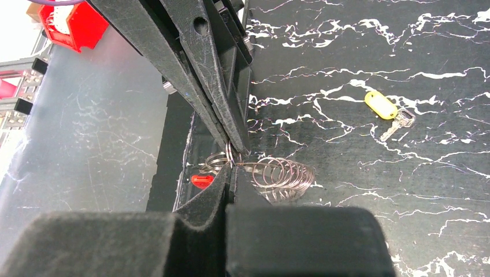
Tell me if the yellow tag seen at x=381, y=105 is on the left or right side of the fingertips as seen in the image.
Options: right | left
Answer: right
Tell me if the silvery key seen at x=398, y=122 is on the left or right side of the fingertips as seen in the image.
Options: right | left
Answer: right
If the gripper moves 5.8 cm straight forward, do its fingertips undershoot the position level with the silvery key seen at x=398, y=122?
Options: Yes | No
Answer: Yes
